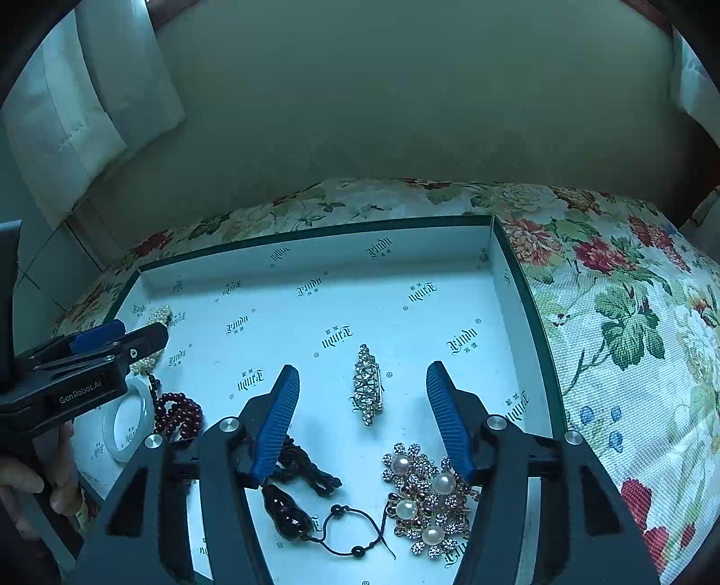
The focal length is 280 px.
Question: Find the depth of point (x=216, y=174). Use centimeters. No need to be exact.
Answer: 35 cm

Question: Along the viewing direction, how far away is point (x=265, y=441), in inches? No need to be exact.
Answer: 3 in

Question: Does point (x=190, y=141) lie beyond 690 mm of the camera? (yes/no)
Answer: no

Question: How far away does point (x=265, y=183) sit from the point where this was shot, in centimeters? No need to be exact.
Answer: 37 cm

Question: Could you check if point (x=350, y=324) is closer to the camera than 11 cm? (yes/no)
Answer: no

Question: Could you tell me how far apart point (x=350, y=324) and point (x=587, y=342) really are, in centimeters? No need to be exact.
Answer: 15 cm

